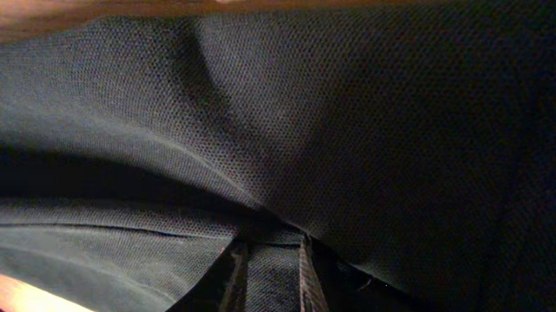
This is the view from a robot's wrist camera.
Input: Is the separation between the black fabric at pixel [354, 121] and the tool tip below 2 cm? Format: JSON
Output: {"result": false}
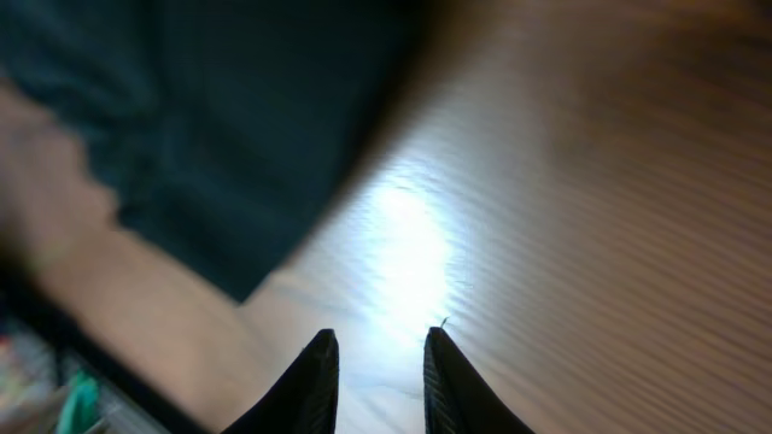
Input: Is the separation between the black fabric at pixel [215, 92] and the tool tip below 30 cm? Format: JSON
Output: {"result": true}
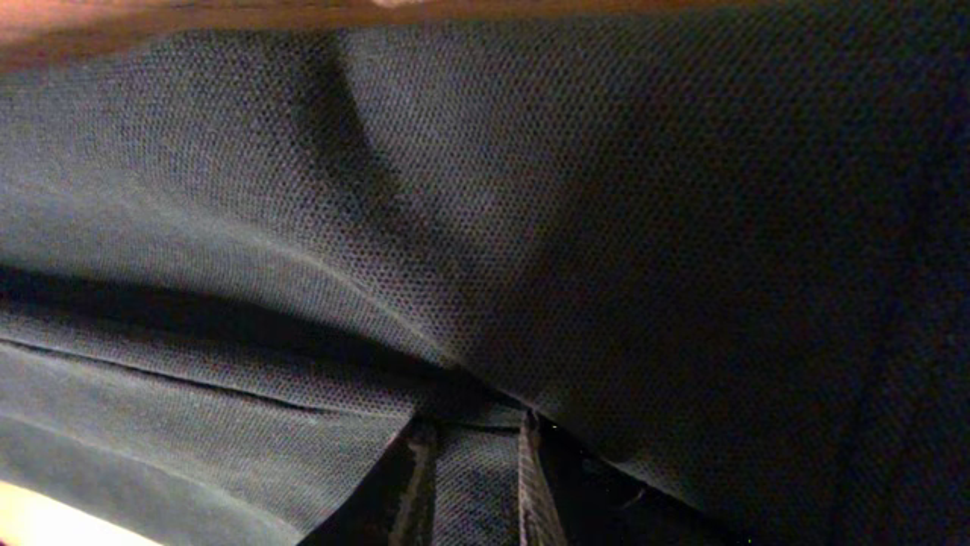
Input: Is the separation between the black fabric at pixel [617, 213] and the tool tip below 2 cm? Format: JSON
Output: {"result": false}
